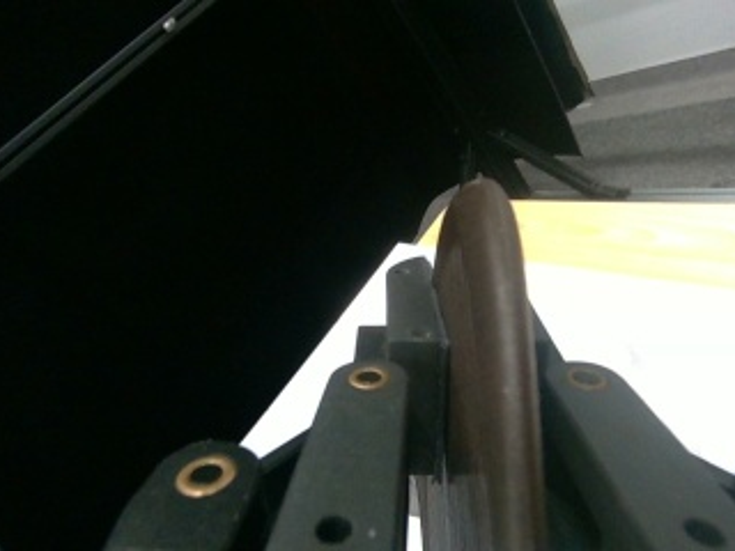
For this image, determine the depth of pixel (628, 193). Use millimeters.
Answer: approx. 1338 millimeters
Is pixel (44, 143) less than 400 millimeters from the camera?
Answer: no
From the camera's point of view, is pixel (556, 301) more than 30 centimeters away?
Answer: yes
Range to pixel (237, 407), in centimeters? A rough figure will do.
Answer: approx. 124 centimeters
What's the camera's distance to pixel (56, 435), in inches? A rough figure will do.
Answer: approx. 41 inches
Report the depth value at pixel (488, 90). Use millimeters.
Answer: approx. 1375 millimeters
